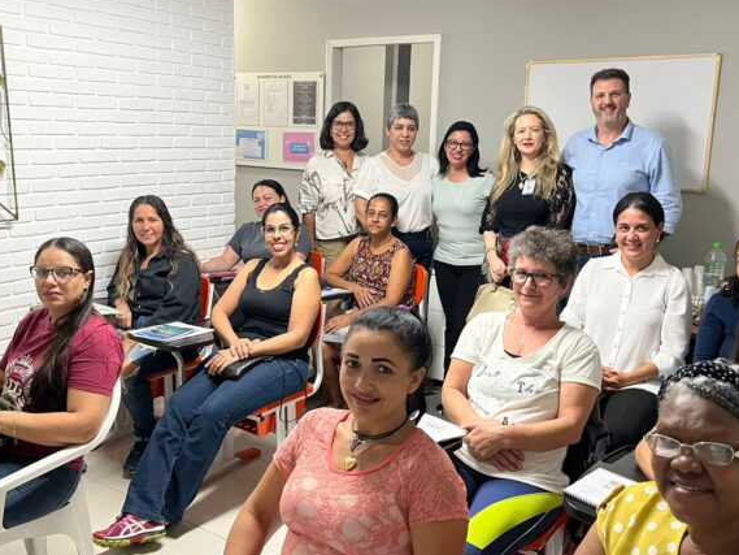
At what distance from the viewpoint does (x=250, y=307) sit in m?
3.09

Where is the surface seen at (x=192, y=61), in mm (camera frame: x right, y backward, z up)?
(-1064, -4141, 1298)

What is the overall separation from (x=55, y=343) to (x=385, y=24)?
11.3 ft

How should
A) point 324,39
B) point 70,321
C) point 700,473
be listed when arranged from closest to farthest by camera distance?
point 700,473
point 70,321
point 324,39

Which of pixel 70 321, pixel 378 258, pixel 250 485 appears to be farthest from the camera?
pixel 378 258

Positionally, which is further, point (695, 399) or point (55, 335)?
point (55, 335)

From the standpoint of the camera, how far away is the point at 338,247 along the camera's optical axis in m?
4.20

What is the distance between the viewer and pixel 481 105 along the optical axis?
14.4 ft

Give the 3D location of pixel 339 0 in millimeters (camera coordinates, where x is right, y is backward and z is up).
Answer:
(-210, -4841, 1923)

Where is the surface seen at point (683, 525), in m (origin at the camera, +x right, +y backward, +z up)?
(0.51, -1.16, -0.40)

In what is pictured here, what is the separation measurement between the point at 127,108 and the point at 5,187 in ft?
2.78

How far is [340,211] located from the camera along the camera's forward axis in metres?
4.14

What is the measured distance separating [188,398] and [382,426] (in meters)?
1.43

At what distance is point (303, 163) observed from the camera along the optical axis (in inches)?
204

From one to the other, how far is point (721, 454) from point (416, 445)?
0.60 m

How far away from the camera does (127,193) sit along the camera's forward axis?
3867mm

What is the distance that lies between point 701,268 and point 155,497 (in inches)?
113

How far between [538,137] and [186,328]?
188 centimetres

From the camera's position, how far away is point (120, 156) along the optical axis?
3.79 m

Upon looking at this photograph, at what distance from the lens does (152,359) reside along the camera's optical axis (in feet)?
10.7

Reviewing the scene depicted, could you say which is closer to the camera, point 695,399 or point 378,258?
point 695,399

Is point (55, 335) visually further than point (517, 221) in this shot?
No

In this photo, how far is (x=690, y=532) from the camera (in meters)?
1.11
